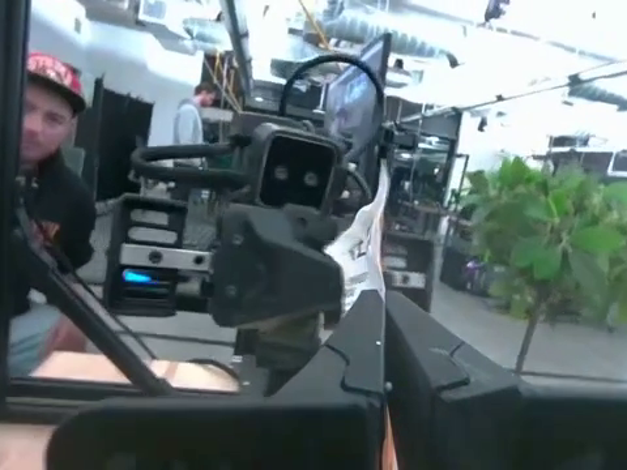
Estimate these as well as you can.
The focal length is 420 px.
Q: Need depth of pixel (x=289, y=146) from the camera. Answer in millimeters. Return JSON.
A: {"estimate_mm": 250}
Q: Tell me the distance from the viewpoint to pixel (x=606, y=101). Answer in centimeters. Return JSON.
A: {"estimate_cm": 434.6}
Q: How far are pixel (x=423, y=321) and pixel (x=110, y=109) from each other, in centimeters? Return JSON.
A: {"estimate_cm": 532.5}
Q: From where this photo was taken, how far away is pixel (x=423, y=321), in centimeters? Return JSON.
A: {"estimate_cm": 8.3}
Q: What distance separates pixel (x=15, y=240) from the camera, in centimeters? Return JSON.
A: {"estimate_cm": 49.7}
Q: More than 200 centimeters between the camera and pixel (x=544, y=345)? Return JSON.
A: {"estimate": true}
